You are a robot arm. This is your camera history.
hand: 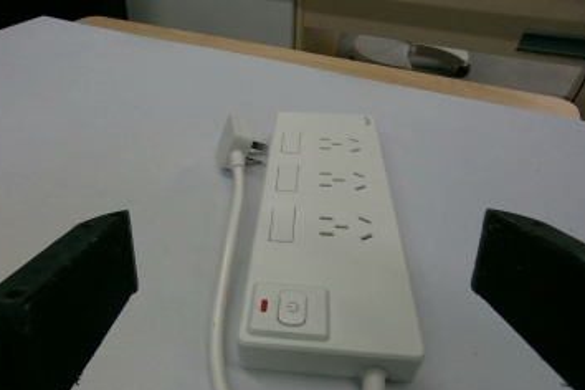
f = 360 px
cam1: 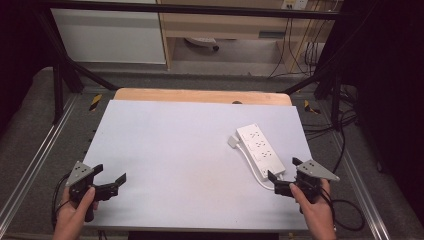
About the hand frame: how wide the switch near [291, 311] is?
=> 13 millimetres
